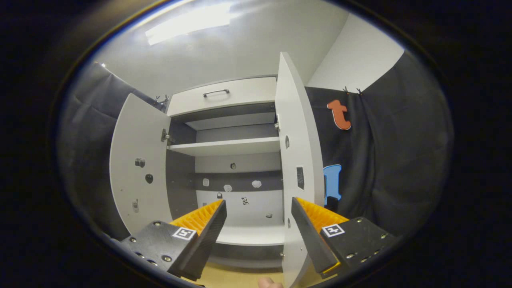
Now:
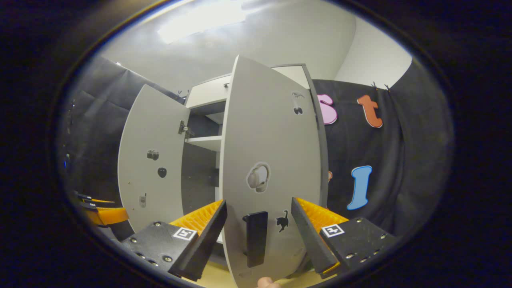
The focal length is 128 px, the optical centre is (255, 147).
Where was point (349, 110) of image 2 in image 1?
[318, 114]
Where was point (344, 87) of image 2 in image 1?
[316, 93]
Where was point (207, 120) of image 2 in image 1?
[186, 127]
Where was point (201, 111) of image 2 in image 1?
[181, 119]
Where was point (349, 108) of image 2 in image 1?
[319, 112]
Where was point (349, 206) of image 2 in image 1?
hidden
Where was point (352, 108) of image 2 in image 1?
[321, 113]
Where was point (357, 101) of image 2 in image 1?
[327, 105]
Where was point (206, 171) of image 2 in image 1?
[187, 176]
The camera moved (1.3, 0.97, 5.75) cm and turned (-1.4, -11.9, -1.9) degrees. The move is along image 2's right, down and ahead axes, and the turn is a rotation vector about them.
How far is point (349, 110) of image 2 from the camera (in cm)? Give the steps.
Match in image 1: (318, 114)
Lens distortion: too large to triangulate
Depth ≈ 64.5 cm
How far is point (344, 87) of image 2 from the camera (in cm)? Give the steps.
Match in image 1: (316, 93)
Lens distortion: too large to triangulate
Depth ≈ 67.5 cm
